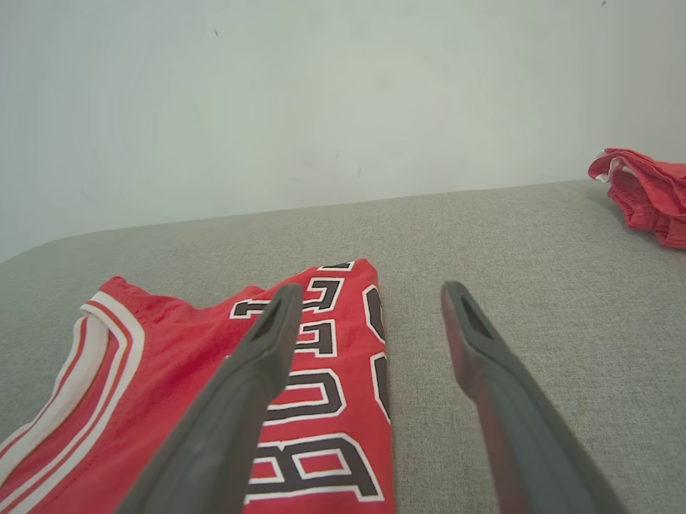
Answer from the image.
the spot at column 452, row 425 camera range	167 mm
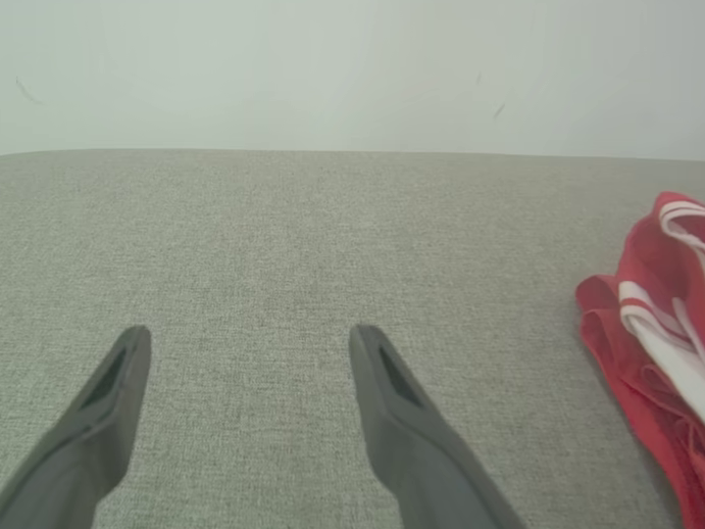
the spot at column 218, row 294 camera range	256 mm
